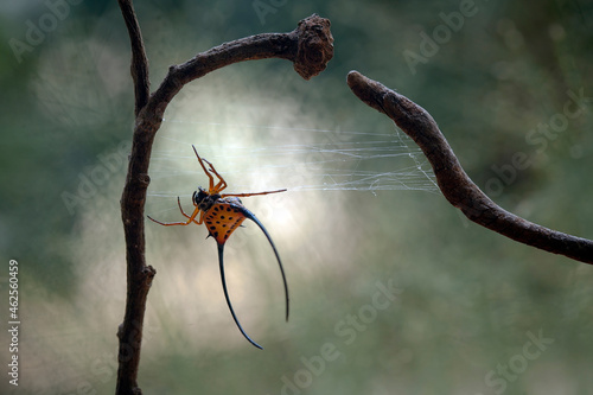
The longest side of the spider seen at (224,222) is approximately four centimetres.
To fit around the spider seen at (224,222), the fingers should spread two centimetres.
